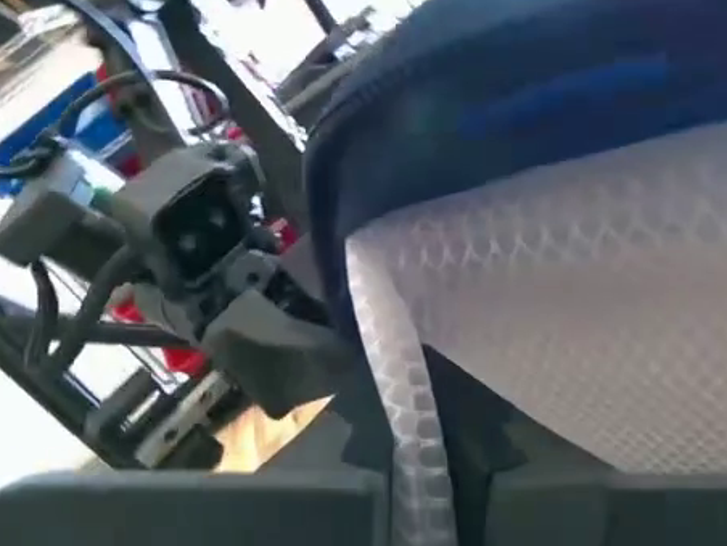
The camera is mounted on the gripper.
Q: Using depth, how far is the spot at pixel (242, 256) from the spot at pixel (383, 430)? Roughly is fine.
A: 198 mm
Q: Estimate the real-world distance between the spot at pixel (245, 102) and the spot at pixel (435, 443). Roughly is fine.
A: 492 mm
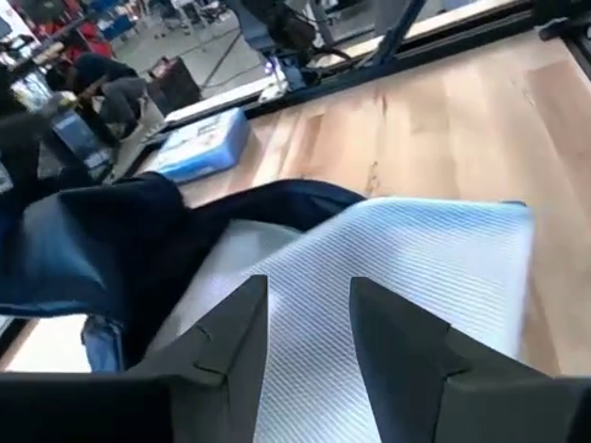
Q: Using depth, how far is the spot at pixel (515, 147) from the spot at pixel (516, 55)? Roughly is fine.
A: 197 mm
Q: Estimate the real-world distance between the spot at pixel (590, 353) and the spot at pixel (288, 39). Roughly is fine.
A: 557 mm
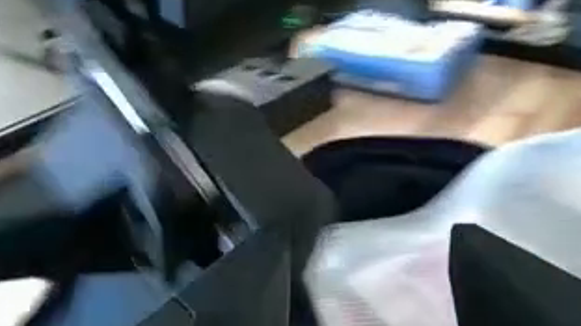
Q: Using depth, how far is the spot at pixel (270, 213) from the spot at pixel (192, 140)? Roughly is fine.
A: 30 mm
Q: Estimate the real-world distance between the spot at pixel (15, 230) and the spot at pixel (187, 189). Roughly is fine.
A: 39 mm
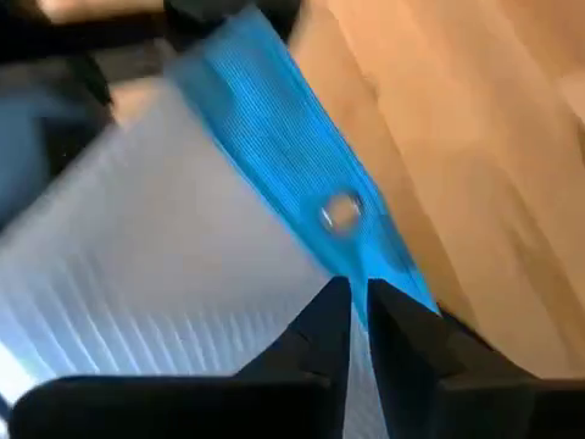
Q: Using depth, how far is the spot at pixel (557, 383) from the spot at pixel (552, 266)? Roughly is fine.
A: 168 mm
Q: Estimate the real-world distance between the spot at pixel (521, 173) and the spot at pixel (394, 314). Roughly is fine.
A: 152 mm
